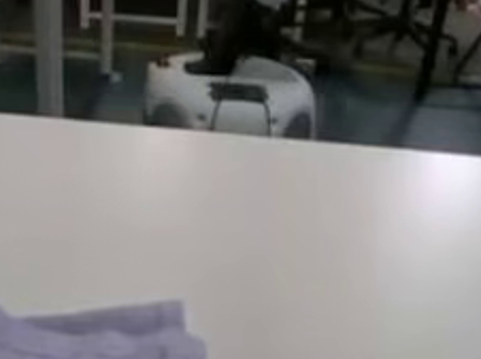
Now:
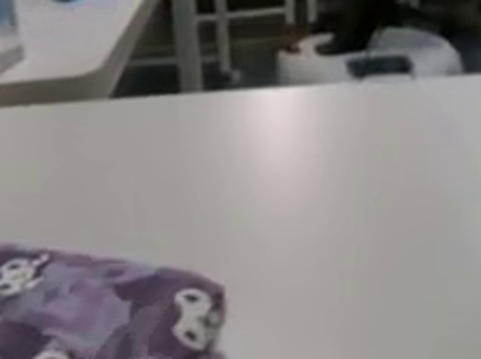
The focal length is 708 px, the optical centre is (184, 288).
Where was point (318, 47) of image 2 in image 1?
[187, 65]
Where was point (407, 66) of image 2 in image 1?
[263, 97]
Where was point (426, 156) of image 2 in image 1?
[77, 194]
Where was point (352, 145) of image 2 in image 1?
[25, 176]
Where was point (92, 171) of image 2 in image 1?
out of view
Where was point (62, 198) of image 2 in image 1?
out of view
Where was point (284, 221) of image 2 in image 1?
out of view
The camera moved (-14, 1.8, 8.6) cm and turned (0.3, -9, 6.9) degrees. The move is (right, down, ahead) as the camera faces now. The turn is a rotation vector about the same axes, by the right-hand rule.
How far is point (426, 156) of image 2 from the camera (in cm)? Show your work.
In image 1: (77, 194)
Lens distortion: small
Corrected for the turn = (77, 194) rotated by (-0.3, 9, -6.9) degrees = (179, 206)
Shift in x = 179 − 426 = -247 px
Pixels from centre = 179 − 184 = -5 px
Depth = (focal length × move right − pixels from centre × move ahead) / shift = (708 × (-14) − (-5) × 8.6) / (-247) = (-9912 − (-43)) / (-247) = -9869 / (-247) = 40.0 cm
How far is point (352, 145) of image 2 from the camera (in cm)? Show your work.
In image 1: (25, 176)
Lens distortion: small
Corrected for the turn = (25, 176) rotated by (-0.3, 9, -6.9) degrees = (127, 195)
Shift in x = 127 − 352 = -225 px
Pixels from centre = 127 − 184 = -57 px
Depth = (focal length × move right − pixels from centre × move ahead) / shift = (708 × (-14) − (-57) × 8.6) / (-225) = (-9912 − (-490.2)) / (-225) = -9421.8 / (-225) = 41.9 cm
